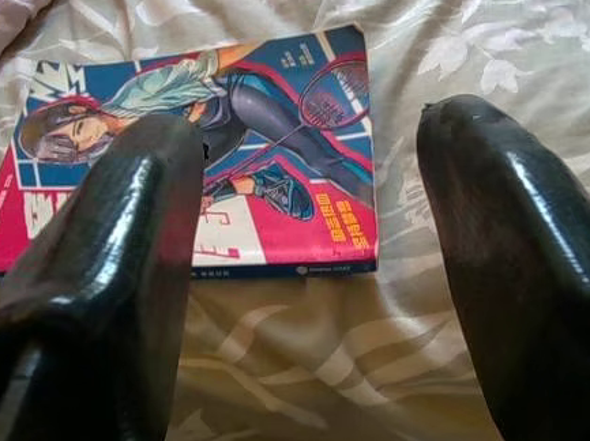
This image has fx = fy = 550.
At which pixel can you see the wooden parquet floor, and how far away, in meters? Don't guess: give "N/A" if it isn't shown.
N/A

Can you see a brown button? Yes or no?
No.

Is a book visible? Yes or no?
Yes.

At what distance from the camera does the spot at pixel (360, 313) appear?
Its depth is about 0.260 m.

